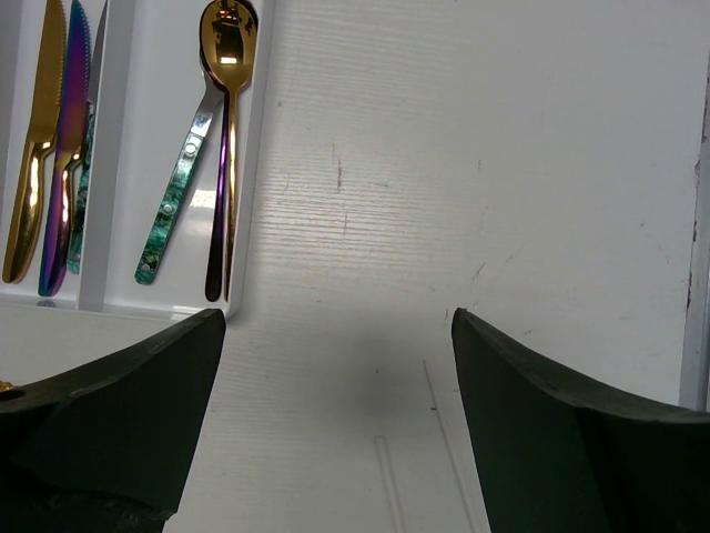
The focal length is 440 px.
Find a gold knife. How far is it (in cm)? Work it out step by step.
Pixel: (40, 139)
Edges: (26, 140), (53, 144)
Apparent size = √((53 - 26)² + (144 - 140)²) = 27 px
Real size ≈ 1.9 cm
Depth = focal length · real size / apparent size = 440 · 1.9 / 27 = 31.0 cm
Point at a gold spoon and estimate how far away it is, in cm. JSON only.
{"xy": [227, 27], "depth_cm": 29.1}
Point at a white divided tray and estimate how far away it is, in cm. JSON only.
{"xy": [151, 72], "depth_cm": 31.6}
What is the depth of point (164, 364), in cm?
10.6
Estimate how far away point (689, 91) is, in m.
0.330
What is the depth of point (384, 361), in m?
0.327
